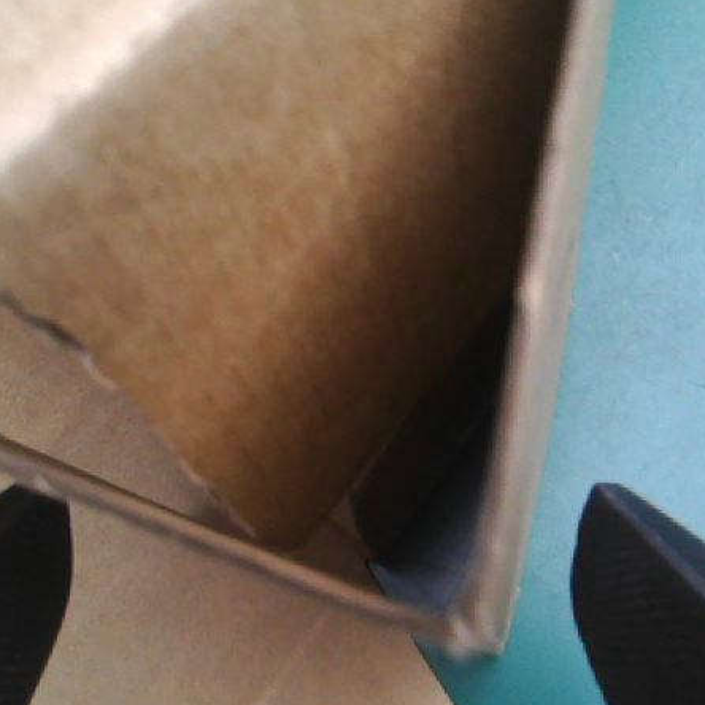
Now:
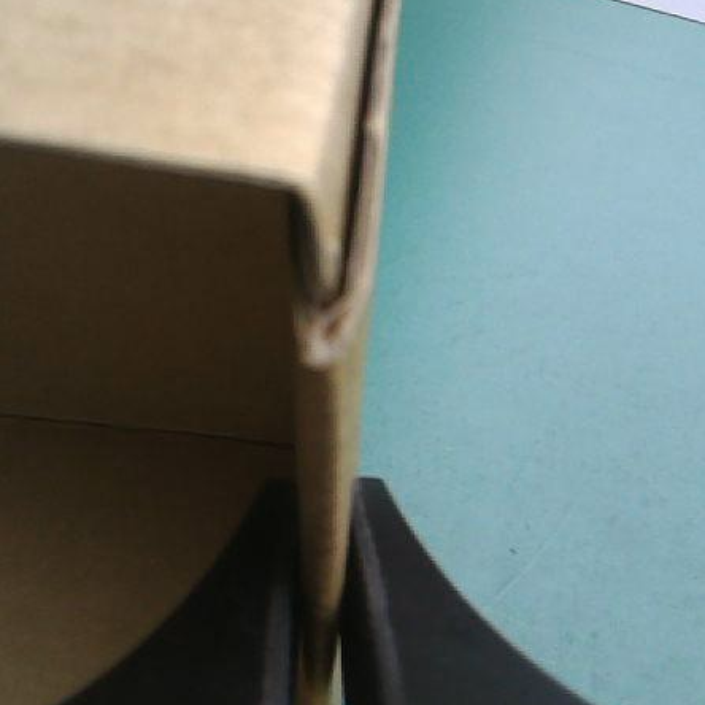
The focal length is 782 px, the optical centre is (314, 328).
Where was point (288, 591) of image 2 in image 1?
on the gripper
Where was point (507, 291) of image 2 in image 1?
out of view
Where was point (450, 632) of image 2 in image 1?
on the gripper
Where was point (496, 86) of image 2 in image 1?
out of view
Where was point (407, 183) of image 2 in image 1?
out of view
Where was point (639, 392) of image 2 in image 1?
out of view
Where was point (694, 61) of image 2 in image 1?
out of view
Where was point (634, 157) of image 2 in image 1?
out of view
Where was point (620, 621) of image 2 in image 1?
out of view
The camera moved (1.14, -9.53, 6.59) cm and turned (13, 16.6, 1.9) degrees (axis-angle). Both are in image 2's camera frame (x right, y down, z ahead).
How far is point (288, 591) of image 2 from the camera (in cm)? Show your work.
In image 1: it moves with the camera, so can't triangulate
Depth ≈ 8.6 cm
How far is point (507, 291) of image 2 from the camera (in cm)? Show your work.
In image 1: out of view, so can't triangulate
Depth ≈ 30.3 cm
